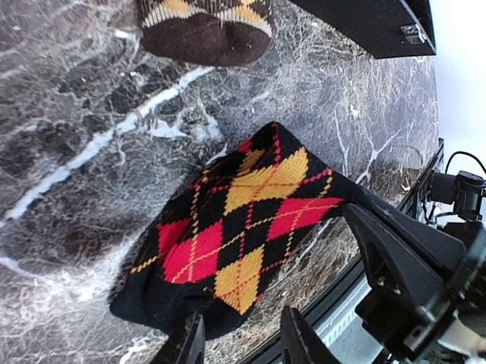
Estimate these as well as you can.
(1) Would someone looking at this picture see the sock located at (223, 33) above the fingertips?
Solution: Yep.
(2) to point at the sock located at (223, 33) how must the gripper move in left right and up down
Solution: 0.4 inches left; 4.3 inches up.
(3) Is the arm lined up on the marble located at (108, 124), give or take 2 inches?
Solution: Nope.
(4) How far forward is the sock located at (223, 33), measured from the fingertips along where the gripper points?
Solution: 3.4 inches.
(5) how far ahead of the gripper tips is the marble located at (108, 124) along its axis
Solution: 2.0 inches.
